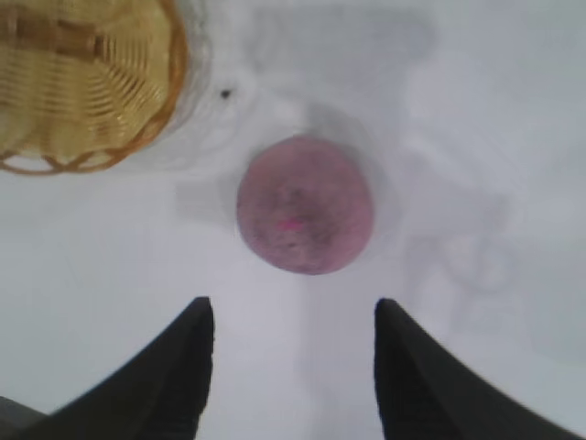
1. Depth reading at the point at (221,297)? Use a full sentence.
The distance between the lens and the point at (221,297) is 26.9 centimetres.
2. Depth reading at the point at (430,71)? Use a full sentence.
The distance between the lens and the point at (430,71) is 21.4 centimetres.
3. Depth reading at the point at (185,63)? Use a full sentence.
The distance between the lens and the point at (185,63) is 19.9 centimetres.
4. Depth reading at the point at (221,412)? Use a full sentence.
The distance between the lens and the point at (221,412) is 29.8 centimetres.
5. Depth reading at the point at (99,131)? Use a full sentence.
The distance between the lens and the point at (99,131) is 21.6 centimetres.
